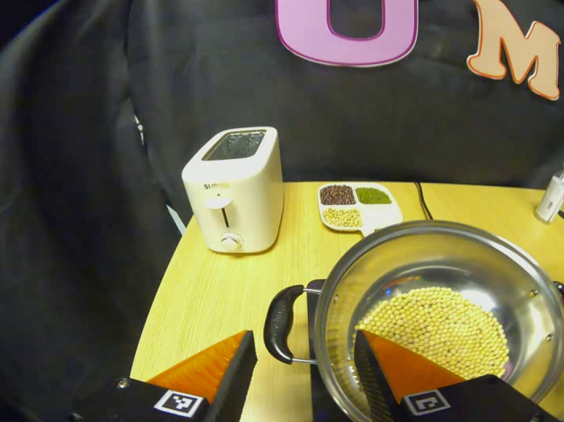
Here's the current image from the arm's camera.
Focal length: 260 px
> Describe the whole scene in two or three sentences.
A light wooden table holds a cream-white toaster, a small divided white dish and a large metal pot with yellow beans or similar small round pieces inside. A dark cloth hangs behind the table, with a purple letter and an orange letter on it. Two gripper fingers with orange parts reach in from the bottom edge.
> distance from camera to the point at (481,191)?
50.2 centimeters
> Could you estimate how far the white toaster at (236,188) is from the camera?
31.7 centimeters
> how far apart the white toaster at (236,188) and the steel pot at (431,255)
24.9 centimeters
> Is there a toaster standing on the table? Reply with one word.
Yes
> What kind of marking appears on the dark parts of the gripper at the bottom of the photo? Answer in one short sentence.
Each one carries a square black-and-white fiducial marker.
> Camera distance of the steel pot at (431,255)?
23.9 centimeters
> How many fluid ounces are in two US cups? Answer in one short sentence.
Two US cups hold 16 US fluid ounces.
